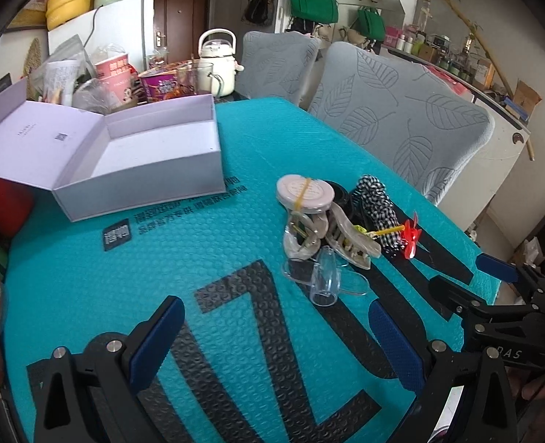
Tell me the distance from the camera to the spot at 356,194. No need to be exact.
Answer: 25 cm
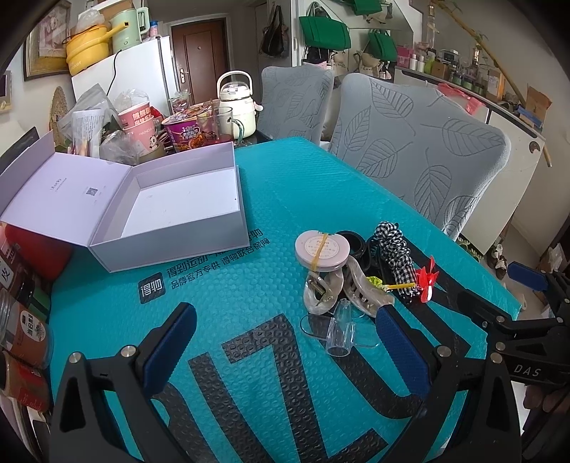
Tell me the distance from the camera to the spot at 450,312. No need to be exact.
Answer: 19 cm
